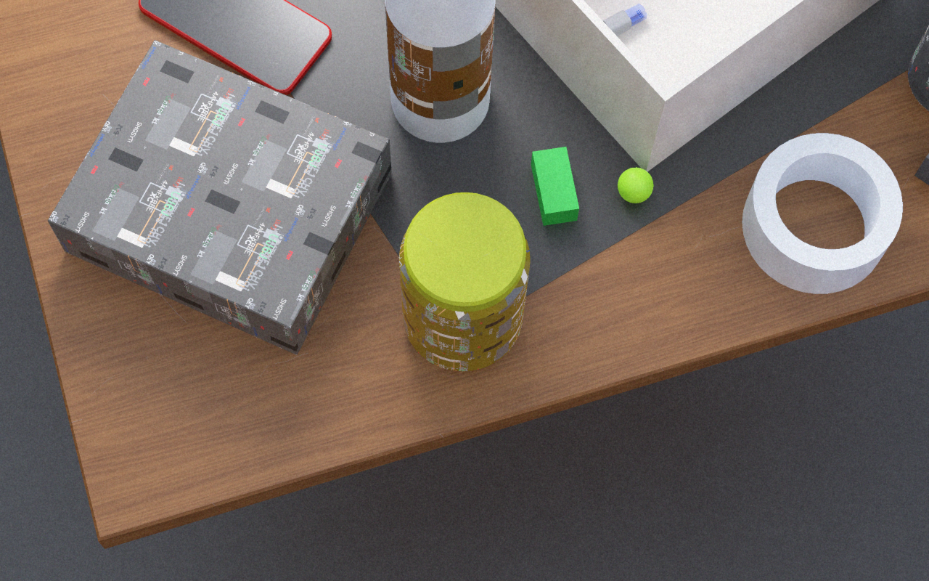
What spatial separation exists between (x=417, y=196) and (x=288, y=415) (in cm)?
19.4

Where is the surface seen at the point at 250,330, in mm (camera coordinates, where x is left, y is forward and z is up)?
(155, 1228, -29)

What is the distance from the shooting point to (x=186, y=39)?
1.319 meters

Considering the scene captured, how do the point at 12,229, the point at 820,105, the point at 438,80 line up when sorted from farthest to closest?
the point at 12,229 > the point at 820,105 > the point at 438,80

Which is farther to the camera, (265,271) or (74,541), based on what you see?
(74,541)

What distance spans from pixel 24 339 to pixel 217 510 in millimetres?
786

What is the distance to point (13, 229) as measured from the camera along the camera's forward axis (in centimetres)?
196.5

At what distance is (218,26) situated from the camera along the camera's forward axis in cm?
131.8

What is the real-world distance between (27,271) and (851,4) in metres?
1.045

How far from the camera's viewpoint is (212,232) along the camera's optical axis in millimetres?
1202

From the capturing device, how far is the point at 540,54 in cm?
132.0

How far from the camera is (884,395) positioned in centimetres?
190.9

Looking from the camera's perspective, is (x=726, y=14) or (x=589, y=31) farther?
(x=726, y=14)

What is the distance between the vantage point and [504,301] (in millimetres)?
1124

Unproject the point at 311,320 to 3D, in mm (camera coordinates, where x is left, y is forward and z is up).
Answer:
(111, 1232, -22)

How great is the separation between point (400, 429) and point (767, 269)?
295 millimetres

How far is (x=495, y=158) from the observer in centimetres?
129.1

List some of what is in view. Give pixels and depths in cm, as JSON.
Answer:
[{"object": "plug", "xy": [625, 19], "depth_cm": 131.5}, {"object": "ball", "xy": [635, 185], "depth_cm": 125.7}]
